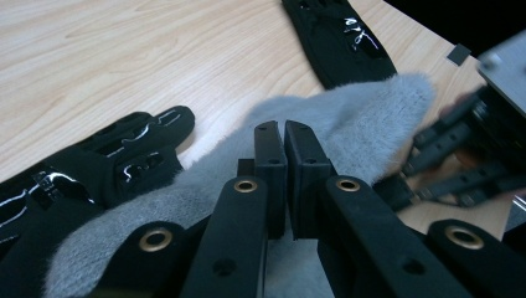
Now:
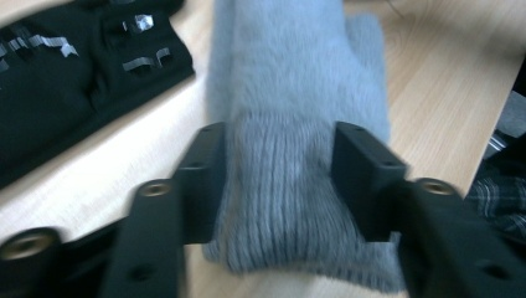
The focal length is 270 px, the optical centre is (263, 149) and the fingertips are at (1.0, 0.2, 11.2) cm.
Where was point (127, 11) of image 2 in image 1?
[139, 151]
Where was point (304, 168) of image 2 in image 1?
out of view
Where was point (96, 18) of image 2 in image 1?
[110, 160]
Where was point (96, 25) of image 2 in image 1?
[109, 168]
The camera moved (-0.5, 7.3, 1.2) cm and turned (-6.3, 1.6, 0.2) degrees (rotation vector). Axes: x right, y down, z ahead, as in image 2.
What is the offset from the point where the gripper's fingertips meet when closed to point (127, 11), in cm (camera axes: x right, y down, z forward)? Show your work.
Same point in image 1: (139, 151)
Lens distortion: small
With the camera's turn undone = (139, 151) rotated by (6.3, -1.6, -0.2) degrees = (129, 121)
Disparity in y = 121 − 11 = 110 px
Pixels from centre = 121 − 149 = -28 px
Depth = (focal length × move down − pixels from centre × move ahead) / disparity = (270 × 7.3 − (-28) × 1.2) / 110 = (1971 − (-33.6)) / 110 = 2004.6 / 110 = 18.2 cm
Right of the camera ≈ -9.3 cm
Down from the camera ≈ -9.4 cm
From the fingertips = (right, down, depth) − fingertips = (-9.3, -9.4, 18.2) − (1.0, 0.2, 11.2) = (-10.3, -9.6, 7.0) cm
If I closed now, would that point be between the fingertips? no
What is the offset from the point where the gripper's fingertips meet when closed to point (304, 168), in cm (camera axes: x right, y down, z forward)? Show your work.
Same point in image 1: out of view, so can't triangulate
Depth by eye ≈ 12.4 cm
Right of the camera = (x − centre x) × depth / focal length = (304 − 263) × 12.4 / 270 = 1.9 cm
Down from the camera = (y − centre y) × depth / focal length = (168 − 149) × 12.4 / 270 = 0.9 cm
From the fingertips = (right, down, depth) − fingertips = (1.9, 0.9, 12.4) − (1.0, 0.2, 11.2) = (0.9, 0.7, 1.2) cm
If I closed now, would that point be between the fingertips? maybe
